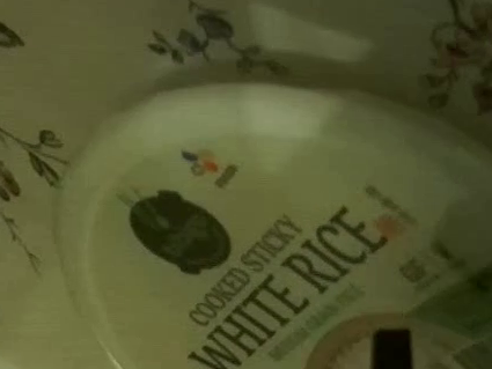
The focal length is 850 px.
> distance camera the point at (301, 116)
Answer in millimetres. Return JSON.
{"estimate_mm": 158}
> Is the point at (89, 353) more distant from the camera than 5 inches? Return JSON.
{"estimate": true}
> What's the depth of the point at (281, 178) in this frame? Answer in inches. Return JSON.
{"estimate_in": 6.6}
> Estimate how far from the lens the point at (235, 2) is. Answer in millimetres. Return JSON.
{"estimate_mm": 173}
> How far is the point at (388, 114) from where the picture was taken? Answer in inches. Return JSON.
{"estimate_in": 6.0}
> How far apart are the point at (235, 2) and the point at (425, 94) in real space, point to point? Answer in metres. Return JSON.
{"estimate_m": 0.042}
